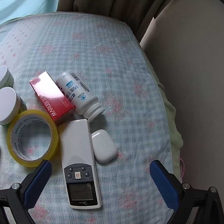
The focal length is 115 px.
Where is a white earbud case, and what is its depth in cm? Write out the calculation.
Location: (103, 145)
Endpoints: (93, 132), (111, 160)
Size in the image = sqrt((111 - 93)**2 + (160 - 132)**2) = 33 px
Physical size ~ 6.1 cm
Depth = focal length * physical size / size in the image = 115 * 6.1 / 33 = 21.3 cm
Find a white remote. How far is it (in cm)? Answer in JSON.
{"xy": [80, 165], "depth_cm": 18.6}
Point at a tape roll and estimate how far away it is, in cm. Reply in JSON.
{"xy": [32, 138], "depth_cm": 20.4}
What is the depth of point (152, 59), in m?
0.61
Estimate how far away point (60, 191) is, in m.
0.19
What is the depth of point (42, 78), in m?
0.19
